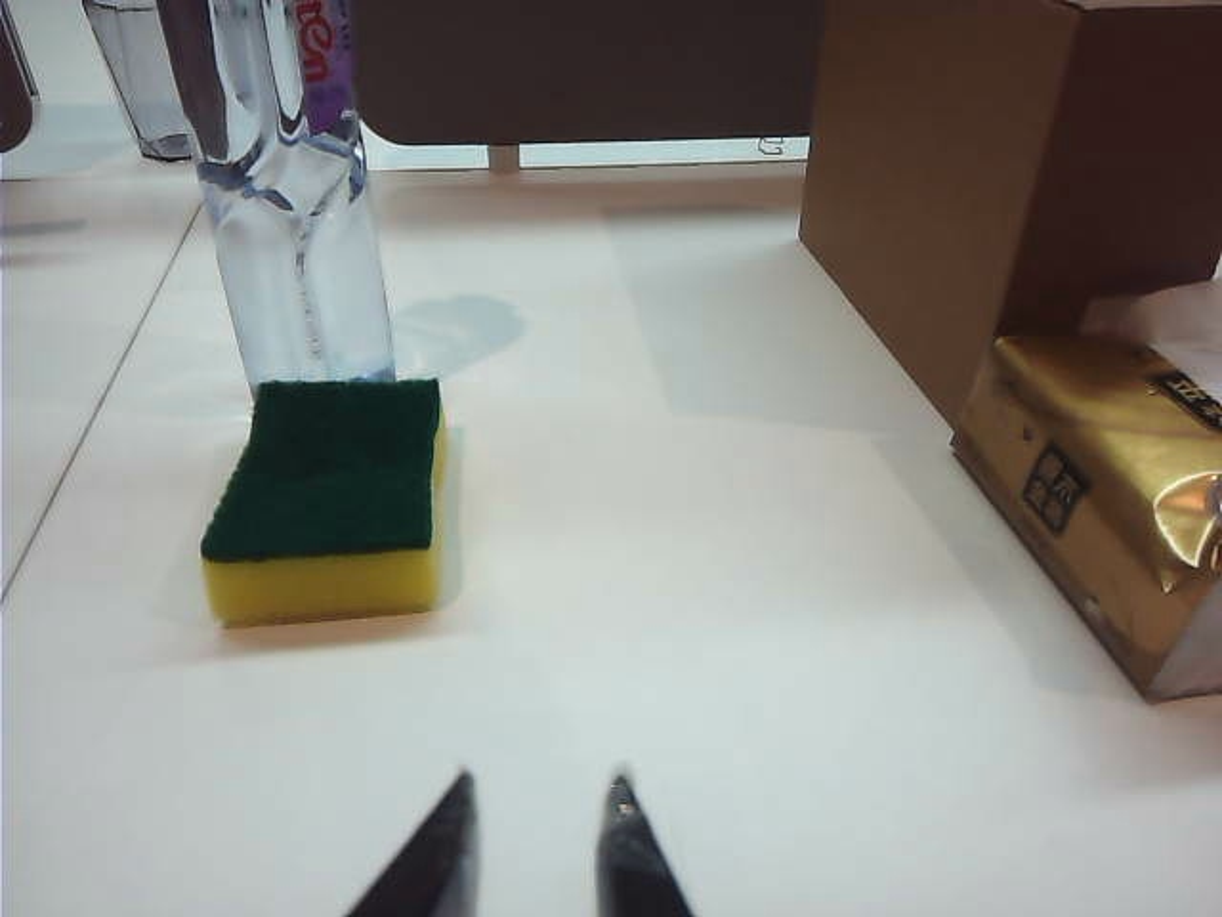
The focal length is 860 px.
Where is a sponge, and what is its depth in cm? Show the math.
Position in the image: (319, 533)
Opposite edges: (217, 504), (433, 501)
Span in pixels = sqrt((433 - 217)^2 + (504 - 501)^2) = 216 px
Actual span: about 6.9 cm
Depth = focal length * actual span / span in pixels = 860 * 6.9 / 216 = 27.5 cm
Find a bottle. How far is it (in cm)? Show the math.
Position in the image: (260, 65)
Opposite edges: (204, 199), (365, 178)
Span in pixels = sqrt((365 - 204)^2 + (199 - 178)^2) = 162 px
Actual span: about 5.8 cm
Depth = focal length * actual span / span in pixels = 860 * 5.8 / 162 = 30.8 cm
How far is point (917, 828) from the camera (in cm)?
23.5
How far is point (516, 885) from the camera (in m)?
0.22
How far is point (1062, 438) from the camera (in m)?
0.30
